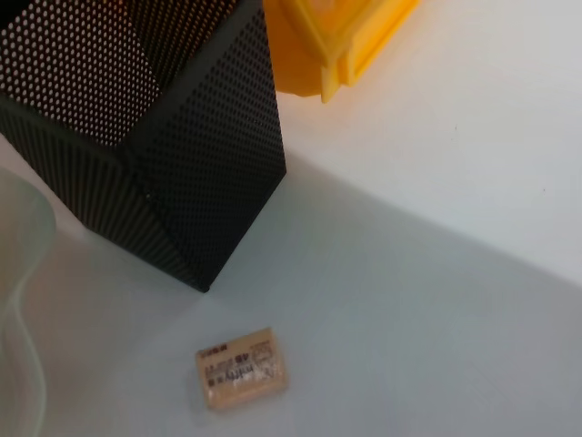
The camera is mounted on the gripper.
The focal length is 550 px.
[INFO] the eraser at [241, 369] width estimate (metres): 0.032
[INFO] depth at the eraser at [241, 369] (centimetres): 21.3
